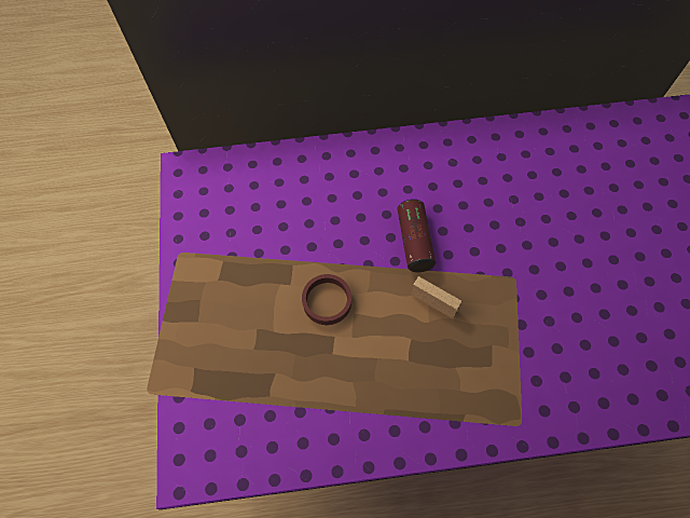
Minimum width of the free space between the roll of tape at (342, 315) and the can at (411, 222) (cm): 12
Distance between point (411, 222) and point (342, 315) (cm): 22
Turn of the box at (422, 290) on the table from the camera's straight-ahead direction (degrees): 55
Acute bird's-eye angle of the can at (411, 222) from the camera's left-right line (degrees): 83
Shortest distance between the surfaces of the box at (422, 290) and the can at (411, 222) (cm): 3
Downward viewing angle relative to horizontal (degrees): 65
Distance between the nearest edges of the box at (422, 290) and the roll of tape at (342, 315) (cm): 11
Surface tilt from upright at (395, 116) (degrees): 0
